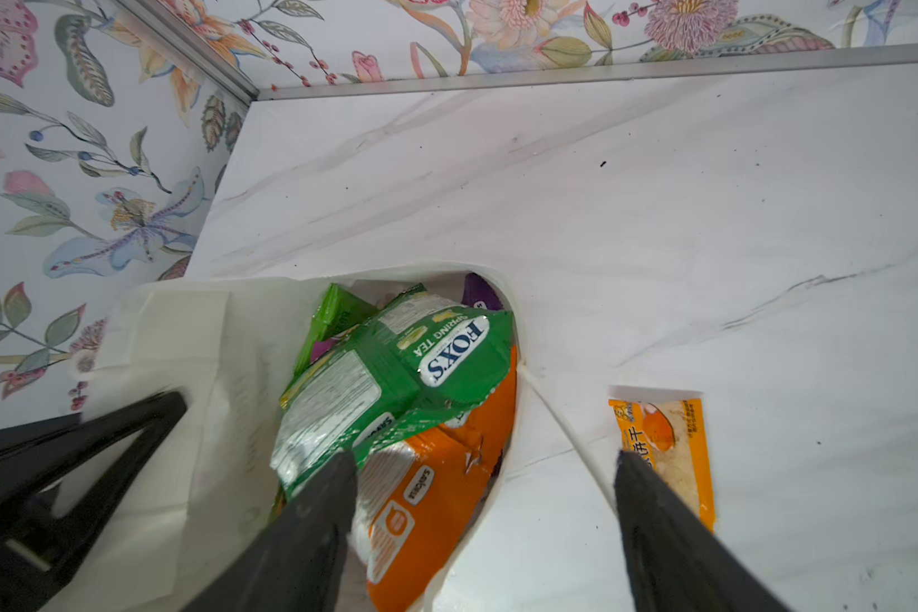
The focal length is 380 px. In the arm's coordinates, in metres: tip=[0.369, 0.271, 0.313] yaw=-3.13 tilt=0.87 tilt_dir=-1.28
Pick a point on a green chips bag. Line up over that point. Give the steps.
Green chips bag: at (423, 362)
Spot straight below the gripper: (574, 426)
Gap right in the picture ≈ -0.056 m
Gap up in the picture ≈ 0.037 m
Picture right, in the arm's axes = (cos(yaw), sin(yaw)) = (cos(-3.13), sin(-3.13)) = (-1.000, -0.012)
Picture up, in the arm's axes = (-sin(yaw), cos(yaw)) = (0.012, -1.000)
Move = gap right · picture right + gap up · picture up = -0.056 · (-1.000, -0.012) + 0.037 · (0.012, -1.000) = (0.056, -0.036) m
Goal = tip + move = (0.369, 0.271) + (0.056, -0.036) = (0.425, 0.235) m
Length of the move = √(0.056² + (-0.036)²) = 0.067 m
Already lined up (within 0.02 m)? 0.067 ≥ 0.02, so no
